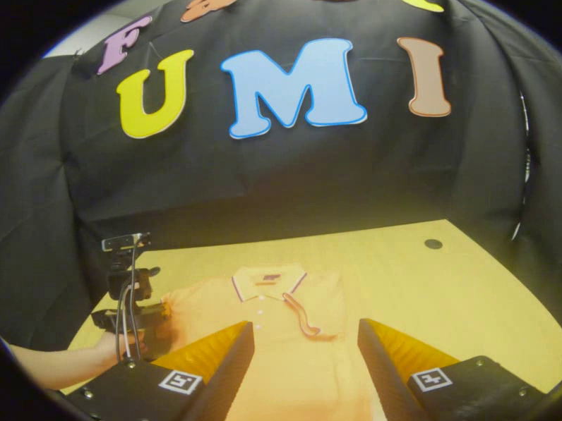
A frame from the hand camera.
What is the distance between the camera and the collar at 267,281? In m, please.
0.480 meters
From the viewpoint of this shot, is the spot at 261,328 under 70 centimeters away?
yes
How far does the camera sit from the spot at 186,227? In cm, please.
68.0 centimeters
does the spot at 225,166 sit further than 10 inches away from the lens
yes
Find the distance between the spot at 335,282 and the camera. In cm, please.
43.5 centimeters
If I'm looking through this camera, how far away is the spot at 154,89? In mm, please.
526 millimeters
